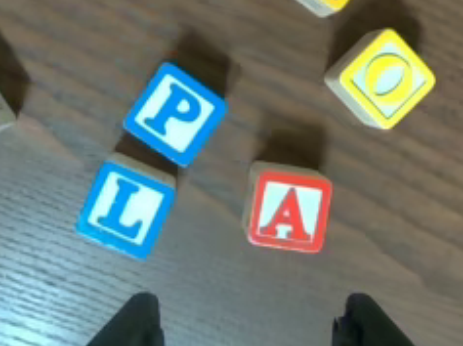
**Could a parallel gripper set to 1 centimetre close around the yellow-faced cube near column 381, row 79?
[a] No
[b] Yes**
a

